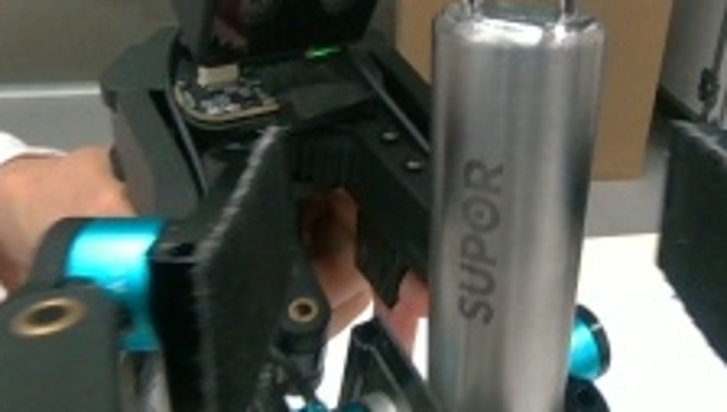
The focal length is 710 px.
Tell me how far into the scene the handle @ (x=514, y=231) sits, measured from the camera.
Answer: The camera is separated from the handle @ (x=514, y=231) by 3.5 in.
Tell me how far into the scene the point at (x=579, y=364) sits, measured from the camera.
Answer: The camera is separated from the point at (x=579, y=364) by 4.8 in.
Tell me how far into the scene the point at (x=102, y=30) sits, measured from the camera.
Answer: The camera is separated from the point at (x=102, y=30) by 99.9 in.
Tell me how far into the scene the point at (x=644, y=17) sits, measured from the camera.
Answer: The camera is separated from the point at (x=644, y=17) by 70.9 in.
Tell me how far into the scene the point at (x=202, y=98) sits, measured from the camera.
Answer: The camera is separated from the point at (x=202, y=98) by 6.3 in.
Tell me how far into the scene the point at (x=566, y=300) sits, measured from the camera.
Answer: The camera is separated from the point at (x=566, y=300) by 3.7 in.
